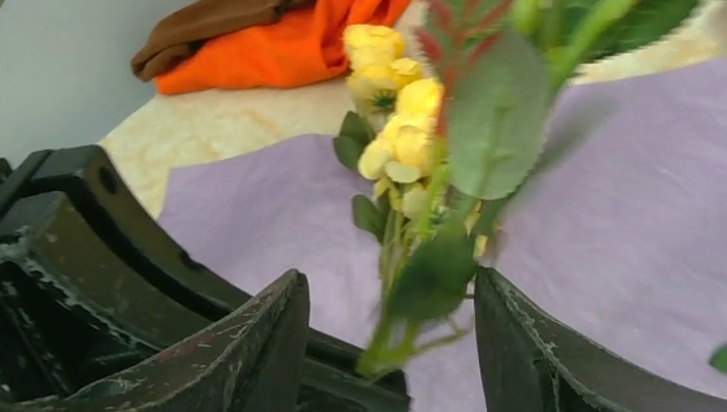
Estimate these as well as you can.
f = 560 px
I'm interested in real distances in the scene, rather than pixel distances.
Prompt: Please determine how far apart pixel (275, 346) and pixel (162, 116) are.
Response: About 51.3 centimeters.

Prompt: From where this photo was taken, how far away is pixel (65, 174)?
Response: About 13.8 centimeters.

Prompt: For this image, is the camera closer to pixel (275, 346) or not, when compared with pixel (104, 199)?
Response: Yes.

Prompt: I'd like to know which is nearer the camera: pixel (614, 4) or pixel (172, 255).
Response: Pixel (614, 4).

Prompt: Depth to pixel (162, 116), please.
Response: About 57.6 centimeters.

